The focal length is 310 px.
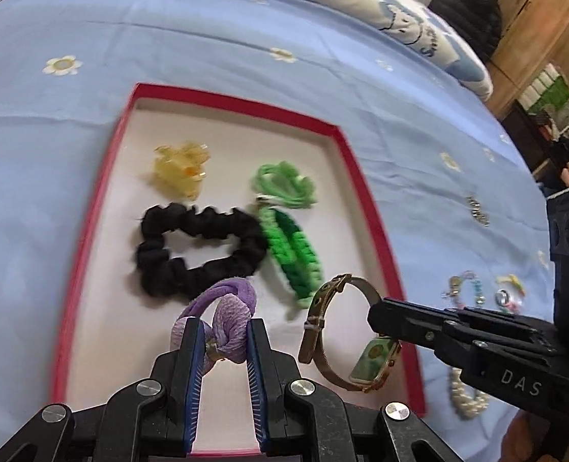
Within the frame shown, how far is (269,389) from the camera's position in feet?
0.255

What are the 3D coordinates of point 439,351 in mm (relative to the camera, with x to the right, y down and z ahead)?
(82, 59, 139)

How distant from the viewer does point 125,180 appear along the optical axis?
20.6 cm

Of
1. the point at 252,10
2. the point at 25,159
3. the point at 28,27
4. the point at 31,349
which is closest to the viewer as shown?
the point at 31,349

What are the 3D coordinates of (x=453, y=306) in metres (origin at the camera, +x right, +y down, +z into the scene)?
(0.179, 0.073, 0.285)

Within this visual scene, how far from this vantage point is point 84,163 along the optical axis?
198 millimetres

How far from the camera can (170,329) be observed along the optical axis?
16.1cm

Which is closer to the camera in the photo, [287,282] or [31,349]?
[31,349]

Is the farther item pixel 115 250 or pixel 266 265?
pixel 266 265

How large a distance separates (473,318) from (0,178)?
34.4 cm

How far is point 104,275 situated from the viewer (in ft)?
0.525

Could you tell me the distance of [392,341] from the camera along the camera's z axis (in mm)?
167

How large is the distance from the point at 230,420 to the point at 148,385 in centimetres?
9.7

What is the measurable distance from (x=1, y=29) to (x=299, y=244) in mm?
527

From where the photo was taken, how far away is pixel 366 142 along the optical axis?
15.01 inches

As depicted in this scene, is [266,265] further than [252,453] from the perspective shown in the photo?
Yes

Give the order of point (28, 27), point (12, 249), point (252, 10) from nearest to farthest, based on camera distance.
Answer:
1. point (12, 249)
2. point (28, 27)
3. point (252, 10)

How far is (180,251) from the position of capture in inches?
7.56

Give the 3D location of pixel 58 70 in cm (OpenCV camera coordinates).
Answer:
(-23.4, -18.3, 24.3)

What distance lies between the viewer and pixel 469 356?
0.115 m

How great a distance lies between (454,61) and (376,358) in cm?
119.2

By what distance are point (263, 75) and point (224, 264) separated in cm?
29.5

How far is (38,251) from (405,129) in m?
0.499
